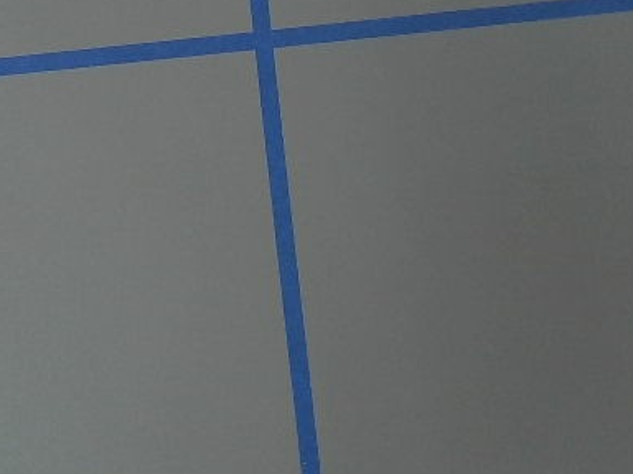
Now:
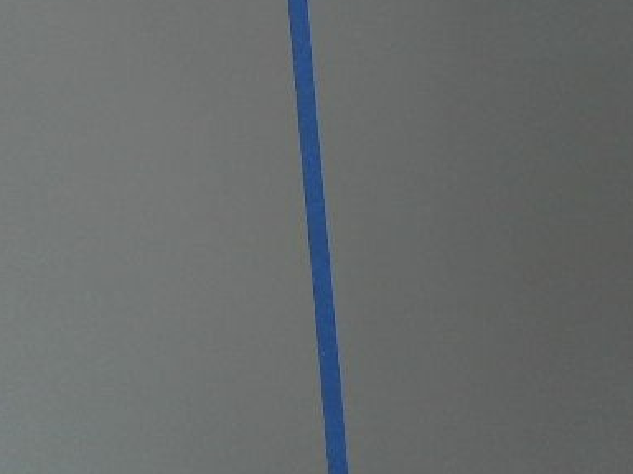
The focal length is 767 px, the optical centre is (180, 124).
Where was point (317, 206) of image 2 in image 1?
[296, 317]
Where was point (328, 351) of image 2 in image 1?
[311, 460]
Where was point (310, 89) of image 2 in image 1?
[287, 204]
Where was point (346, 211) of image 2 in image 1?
[325, 322]
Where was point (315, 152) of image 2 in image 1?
[293, 264]
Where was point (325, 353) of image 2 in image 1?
[308, 461]
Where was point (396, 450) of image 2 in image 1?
out of view
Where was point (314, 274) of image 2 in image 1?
[295, 384]
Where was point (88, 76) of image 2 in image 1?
[71, 195]
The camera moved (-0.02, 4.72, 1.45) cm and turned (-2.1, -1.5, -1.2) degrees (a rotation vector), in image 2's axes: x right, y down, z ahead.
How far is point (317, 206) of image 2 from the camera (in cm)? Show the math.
Match in image 1: (296, 317)
Lens distortion: small
Corrected for the turn = (296, 317) rotated by (2.1, 1.5, 1.2) degrees = (312, 291)
Shift in y = 291 - 206 = 85 px
Pixels from centre = 291 - 124 = 167 px
Depth = (focal length * move down - pixels from centre * move ahead) / shift = (767 * 4.72 - 167 * 1.45) / 85 = (3620.24 - 242.15) / 85 = 3378.09 / 85 = 39.7 cm
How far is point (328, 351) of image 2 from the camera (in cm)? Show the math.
Match in image 1: (311, 460)
Lens distortion: small
Corrected for the turn = (311, 460) rotated by (2.1, 1.5, 1.2) degrees = (323, 431)
Shift in y = 431 - 351 = 80 px
Pixels from centre = 431 - 124 = 307 px
Depth = (focal length * move down - pixels from centre * move ahead) / shift = (767 * 4.72 - 307 * 1.45) / 80 = (3620.24 - 445.15) / 80 = 3175.09 / 80 = 39.7 cm
